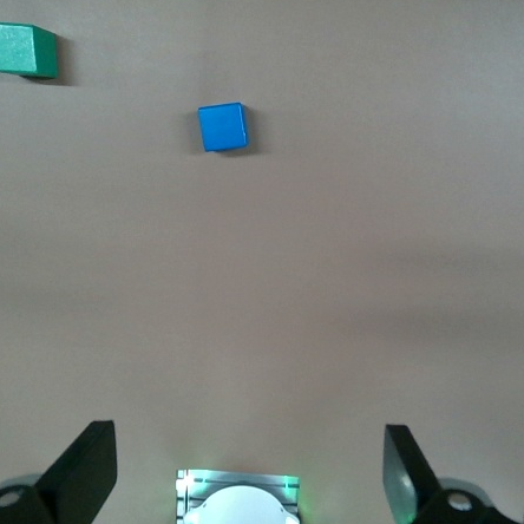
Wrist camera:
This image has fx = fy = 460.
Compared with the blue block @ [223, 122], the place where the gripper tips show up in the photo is lower.
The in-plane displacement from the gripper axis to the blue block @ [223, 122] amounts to 5.5 cm to the left and 18.4 cm up.
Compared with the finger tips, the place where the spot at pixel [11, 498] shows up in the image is lower.
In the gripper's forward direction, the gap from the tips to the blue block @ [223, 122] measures 37.7 cm.
